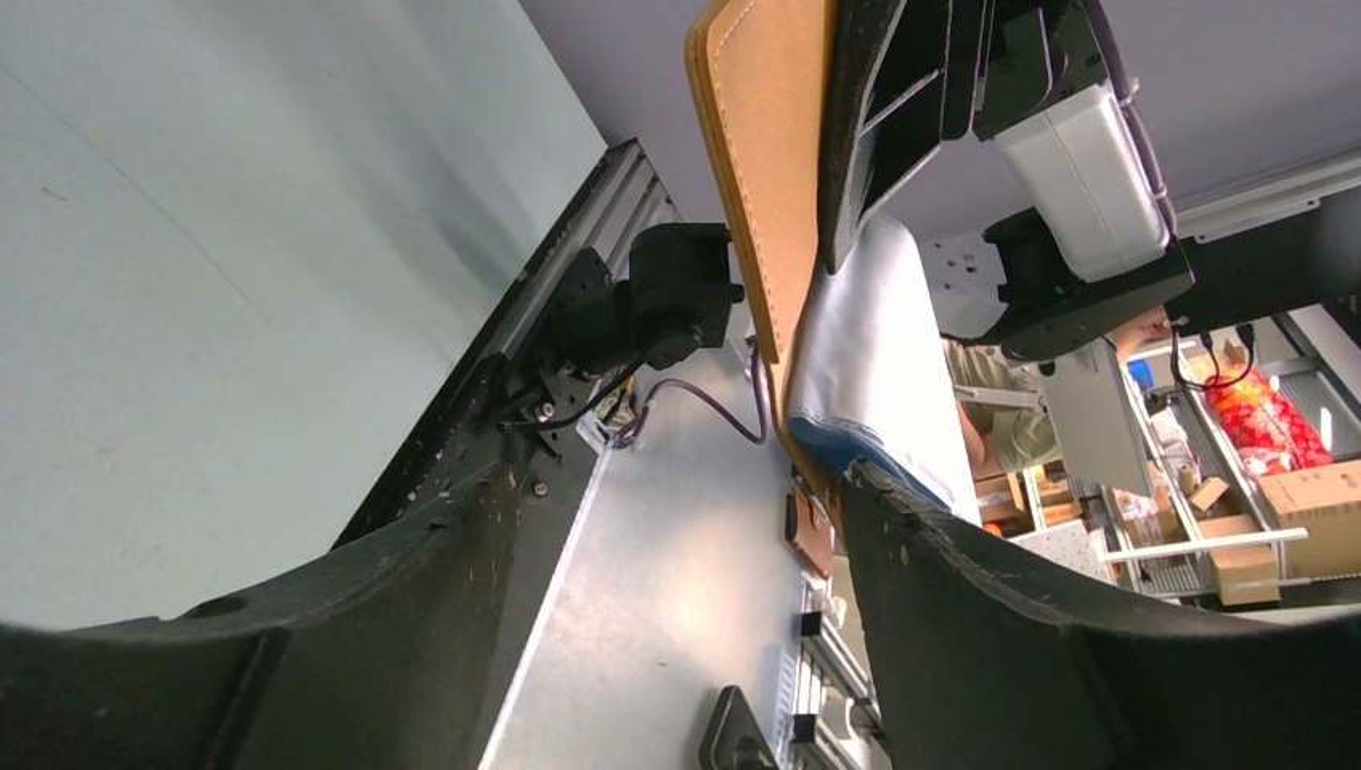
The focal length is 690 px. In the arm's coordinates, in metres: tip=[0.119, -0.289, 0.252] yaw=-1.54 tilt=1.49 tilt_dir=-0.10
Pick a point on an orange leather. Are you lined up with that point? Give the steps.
Orange leather: at (758, 44)
Spot straight below the gripper: (134, 616)
Offset right in the image ~ -0.052 m (measured in the arm's xy plane; from this camera angle, the point appears right of the landing spot)
Offset up in the image ~ 0.046 m
Image right, in the arm's axes = (cos(yaw), sin(yaw)) = (cos(-1.54), sin(-1.54)) = (0.031, -1.000)
Image up, in the arm's axes = (-sin(yaw), cos(yaw)) = (1.000, 0.031)
Move = offset right * image right + offset up * image up = -0.052 * (0.031, -1.000) + 0.046 * (1.000, 0.031) = (0.044, 0.053) m
Target = tip + move = (0.119, -0.289) + (0.044, 0.053) = (0.163, -0.236) m
Distance to move = sqrt(0.044**2 + 0.053**2) = 0.069 m
Lined up (within 0.02 m)? 0.069 >= 0.02, so no
